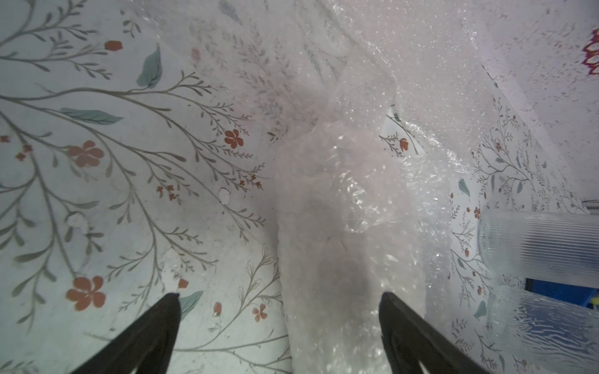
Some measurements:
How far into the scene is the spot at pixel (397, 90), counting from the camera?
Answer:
about 0.232 m
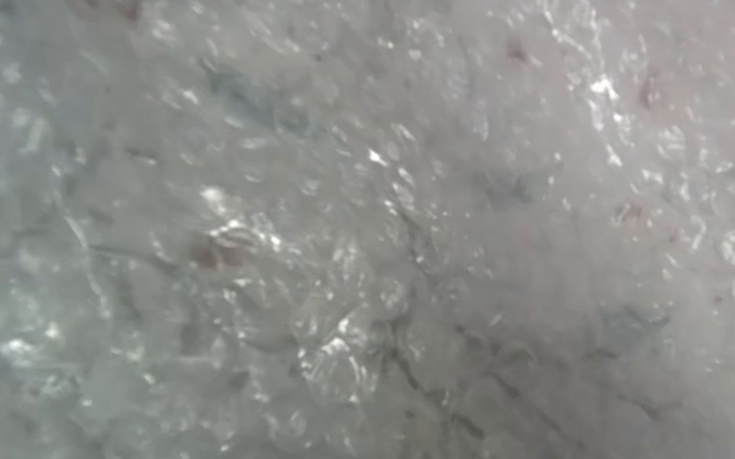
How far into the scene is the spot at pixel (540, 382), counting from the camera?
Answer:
about 0.119 m
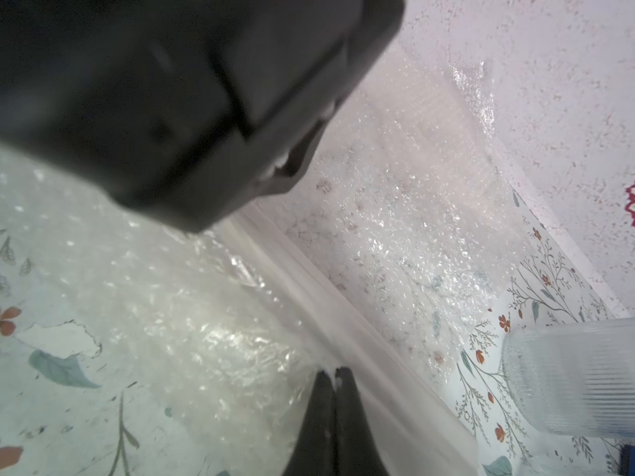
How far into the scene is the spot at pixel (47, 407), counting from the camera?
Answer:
about 0.131 m
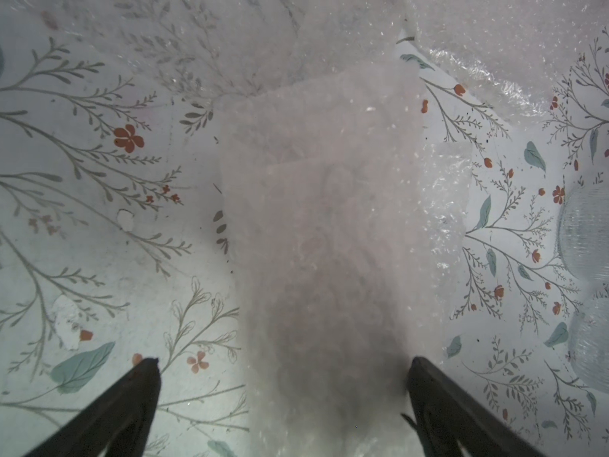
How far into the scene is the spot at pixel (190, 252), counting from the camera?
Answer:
about 0.146 m
